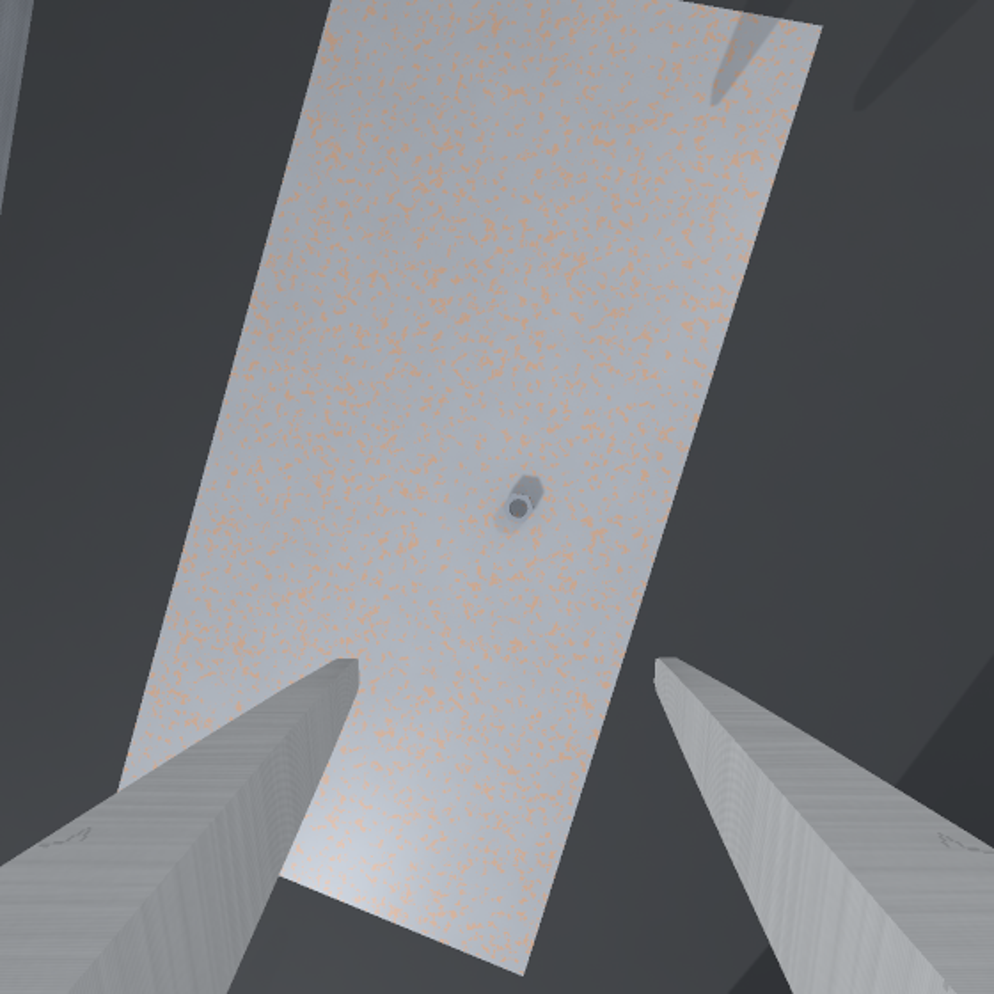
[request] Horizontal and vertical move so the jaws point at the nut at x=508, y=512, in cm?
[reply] Needs 0.2 centimetres right and 0.2 centimetres up to point at the nut at x=508, y=512.
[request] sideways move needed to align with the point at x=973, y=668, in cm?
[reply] Estimate: 25.4 centimetres right.
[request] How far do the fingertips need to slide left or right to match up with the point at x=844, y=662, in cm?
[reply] 18.9 centimetres right or so.
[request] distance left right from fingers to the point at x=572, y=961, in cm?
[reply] Approximately 4.1 centimetres right.
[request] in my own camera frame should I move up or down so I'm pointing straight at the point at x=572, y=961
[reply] Direction: down.
